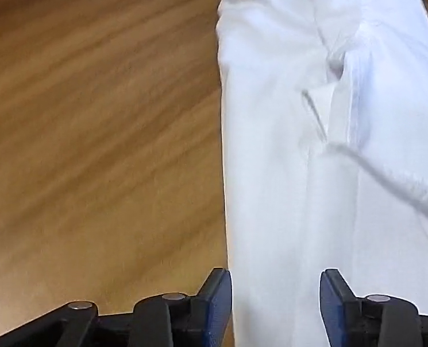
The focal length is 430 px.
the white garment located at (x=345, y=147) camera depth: 24.1 centimetres
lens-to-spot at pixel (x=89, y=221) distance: 24.2 centimetres
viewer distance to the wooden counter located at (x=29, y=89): 29.3 centimetres
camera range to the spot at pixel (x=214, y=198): 26.5 centimetres
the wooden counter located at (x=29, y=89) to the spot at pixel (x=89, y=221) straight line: 12.1 centimetres
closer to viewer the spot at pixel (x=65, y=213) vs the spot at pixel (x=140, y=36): The spot at pixel (x=65, y=213)
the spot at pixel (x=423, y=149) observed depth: 25.6 centimetres
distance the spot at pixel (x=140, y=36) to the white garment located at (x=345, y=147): 20.1 centimetres
